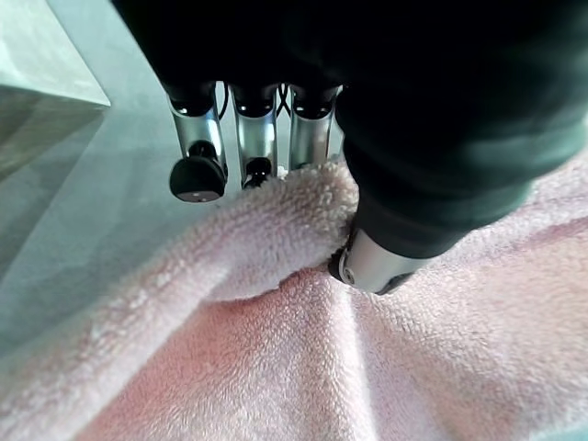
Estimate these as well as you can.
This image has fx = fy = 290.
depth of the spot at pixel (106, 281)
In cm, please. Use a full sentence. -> The distance from the camera to the spot at pixel (106, 281) comes out to 24.1 cm.
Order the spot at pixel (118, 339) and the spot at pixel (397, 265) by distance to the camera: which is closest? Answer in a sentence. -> Of the spot at pixel (118, 339) and the spot at pixel (397, 265), the camera is closer to the spot at pixel (397, 265).
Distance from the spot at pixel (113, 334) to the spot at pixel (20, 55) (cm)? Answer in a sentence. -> The Euclidean distance from the spot at pixel (20, 55) to the spot at pixel (113, 334) measures 11.9 cm.
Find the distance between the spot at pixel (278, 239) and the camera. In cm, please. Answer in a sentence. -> The spot at pixel (278, 239) lies at roughly 12.7 cm from the camera.
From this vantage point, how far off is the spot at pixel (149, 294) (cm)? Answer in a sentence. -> The spot at pixel (149, 294) has a depth from the camera of 12.5 cm.
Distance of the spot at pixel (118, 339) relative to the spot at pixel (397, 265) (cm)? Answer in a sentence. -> The Euclidean distance from the spot at pixel (397, 265) to the spot at pixel (118, 339) measures 12.1 cm.
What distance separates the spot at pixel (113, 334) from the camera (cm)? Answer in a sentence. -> The distance from the camera to the spot at pixel (113, 334) is 12.5 cm.
